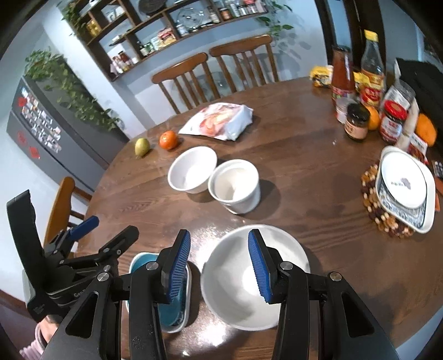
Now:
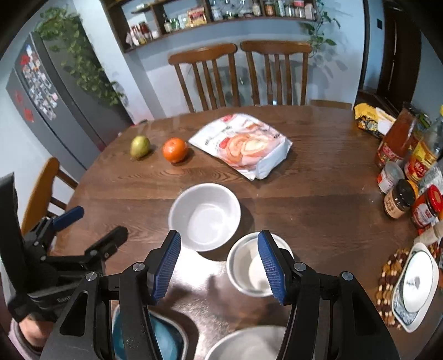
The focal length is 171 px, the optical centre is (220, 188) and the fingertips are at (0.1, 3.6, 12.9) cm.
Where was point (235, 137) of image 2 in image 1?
[210, 117]
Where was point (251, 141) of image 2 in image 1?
[220, 115]
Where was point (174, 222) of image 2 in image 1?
[172, 181]
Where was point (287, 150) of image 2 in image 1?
[251, 115]
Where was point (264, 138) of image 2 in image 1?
[230, 110]
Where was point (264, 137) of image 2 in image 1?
[229, 110]
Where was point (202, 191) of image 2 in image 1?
[190, 156]
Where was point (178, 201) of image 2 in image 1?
[172, 166]
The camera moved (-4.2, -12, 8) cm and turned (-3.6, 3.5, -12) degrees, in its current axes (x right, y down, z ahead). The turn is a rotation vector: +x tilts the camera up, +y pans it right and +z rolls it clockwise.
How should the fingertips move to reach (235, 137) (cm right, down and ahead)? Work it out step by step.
Same point in image 1: (210, 117)
Lens distortion: too large to triangulate
Depth by eye ≈ 34.2 cm
Right of the camera ≈ 3.2 cm
Down from the camera ≈ -10.7 cm
Offset = (right, down, depth) - fingertips = (3.2, -10.7, 34.2) - (0.1, 3.6, 12.9) = (3.1, -14.3, 21.3) cm
Between the fingers? no
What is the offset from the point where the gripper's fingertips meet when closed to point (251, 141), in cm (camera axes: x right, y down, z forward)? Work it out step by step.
Same point in image 1: (220, 115)
Lens distortion: too large to triangulate
Depth by eye ≈ 31.6 cm
Right of the camera ≈ 6.0 cm
Down from the camera ≈ -9.2 cm
Offset = (right, down, depth) - fingertips = (6.0, -9.2, 31.6) - (0.1, 3.6, 12.9) = (5.9, -12.8, 18.7) cm
Between the fingers? no
